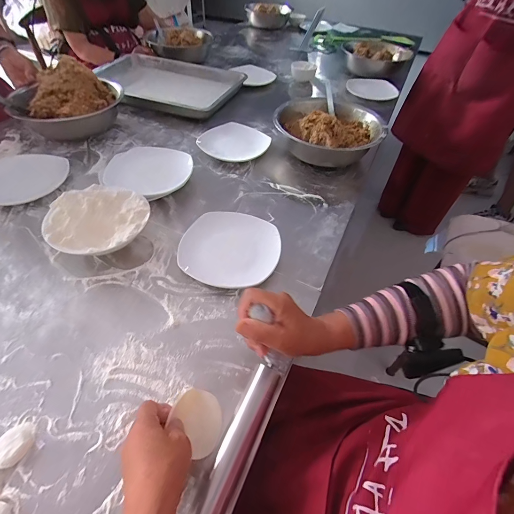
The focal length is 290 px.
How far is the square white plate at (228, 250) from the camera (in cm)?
54.3
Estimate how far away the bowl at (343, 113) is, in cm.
78.2
